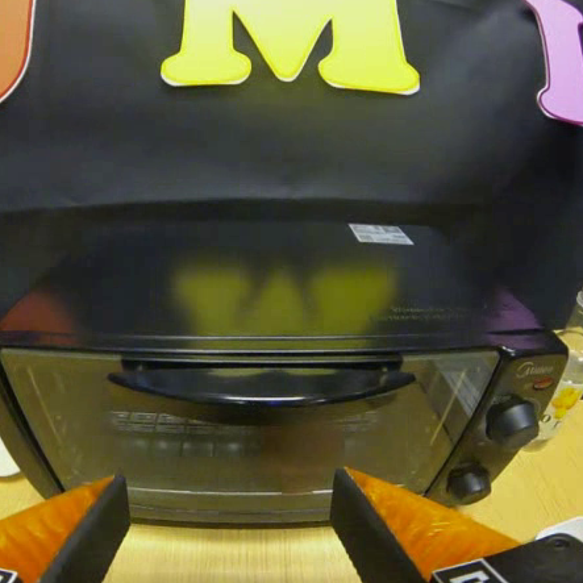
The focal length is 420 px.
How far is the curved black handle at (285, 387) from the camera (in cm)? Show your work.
True size ≈ 12.4 cm
Opposite edges: (125, 387), (403, 387)
Size in pixels = 403 - 125 = 278 px
Distance from the camera = focal length * true size / size in pixels = 420 * 12.4 / 278 = 18.7 cm
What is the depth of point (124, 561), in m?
0.24
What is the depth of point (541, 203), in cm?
50.3
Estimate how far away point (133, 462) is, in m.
0.22
